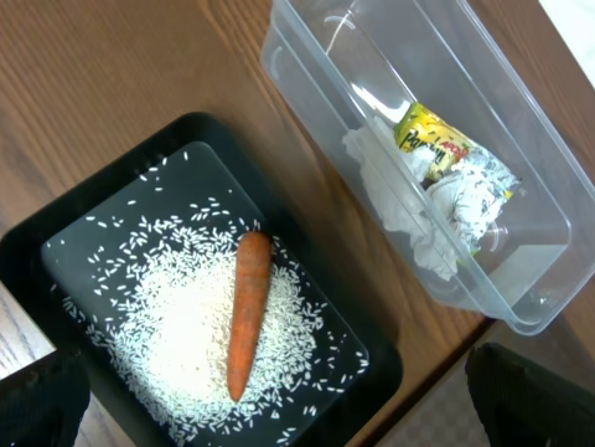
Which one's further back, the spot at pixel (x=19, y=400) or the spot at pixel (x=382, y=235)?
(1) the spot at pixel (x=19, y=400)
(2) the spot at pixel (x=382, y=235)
(2)
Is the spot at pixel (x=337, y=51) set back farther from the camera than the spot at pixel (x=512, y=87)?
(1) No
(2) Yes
(2)
